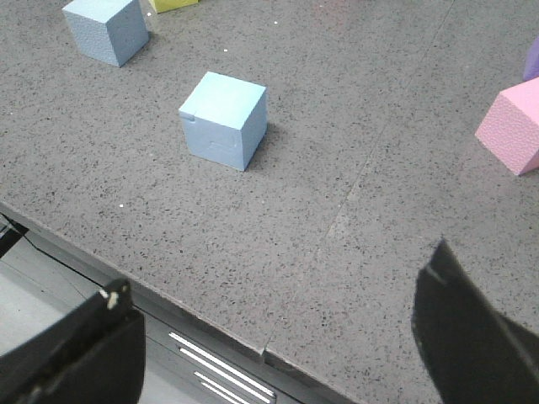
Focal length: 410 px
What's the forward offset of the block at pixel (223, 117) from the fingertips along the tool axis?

26.6 centimeters

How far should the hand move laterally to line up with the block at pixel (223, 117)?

4.3 centimeters to the left

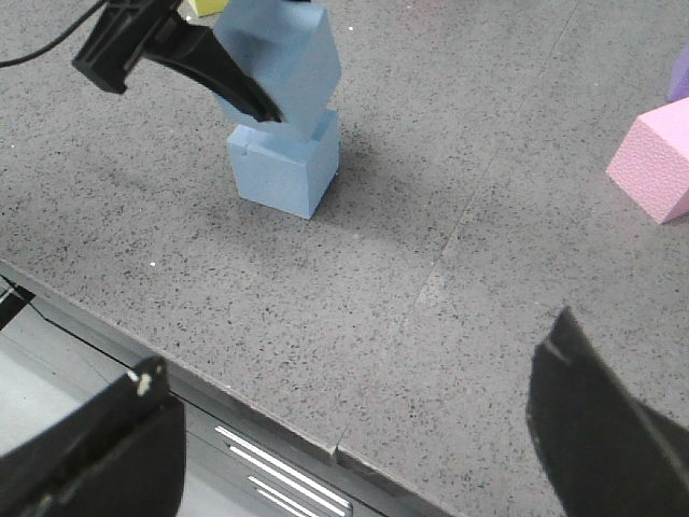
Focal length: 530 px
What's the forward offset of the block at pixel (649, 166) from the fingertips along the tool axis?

28.9 centimeters

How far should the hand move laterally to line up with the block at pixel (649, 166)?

22.0 centimeters to the right

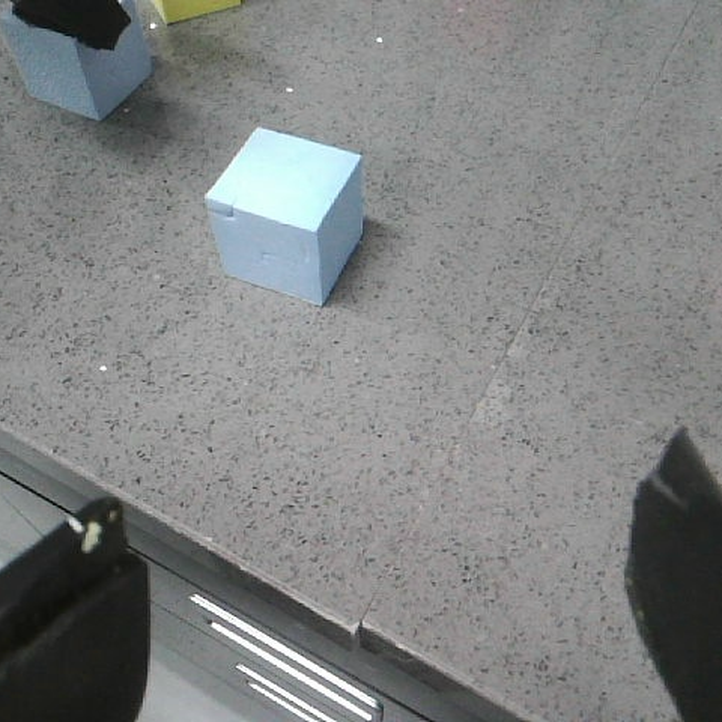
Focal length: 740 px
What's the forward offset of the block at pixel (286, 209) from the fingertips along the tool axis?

26.5 centimeters

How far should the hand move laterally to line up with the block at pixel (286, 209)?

4.4 centimeters to the left

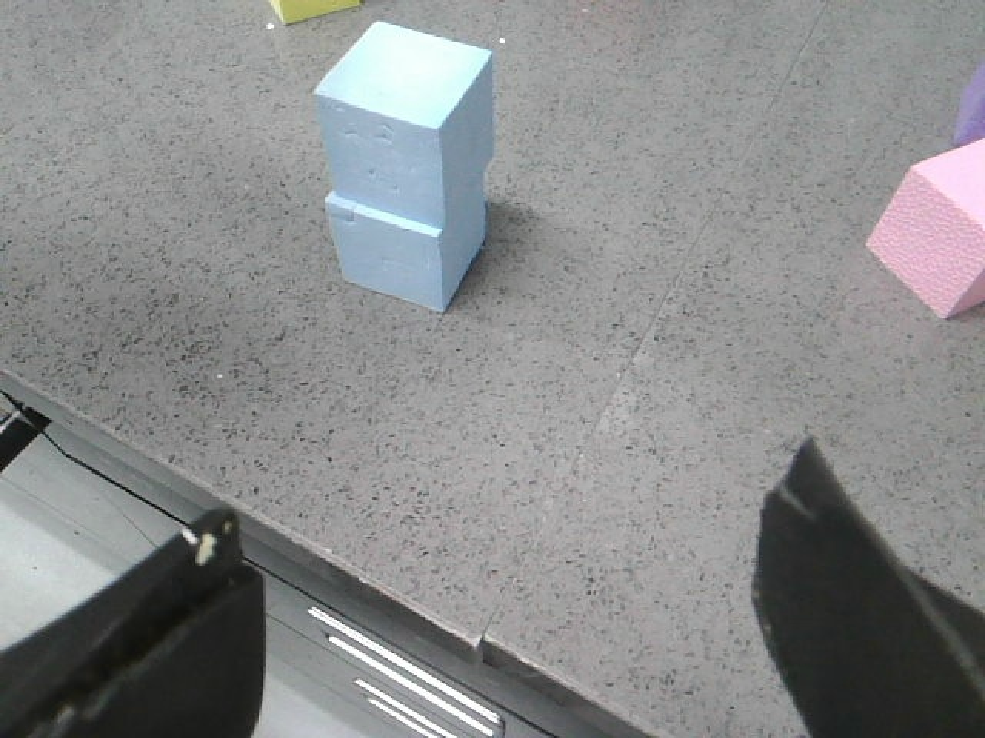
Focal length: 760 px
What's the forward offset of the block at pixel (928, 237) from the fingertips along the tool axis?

29.0 centimeters

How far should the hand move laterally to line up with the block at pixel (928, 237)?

22.0 centimeters to the right

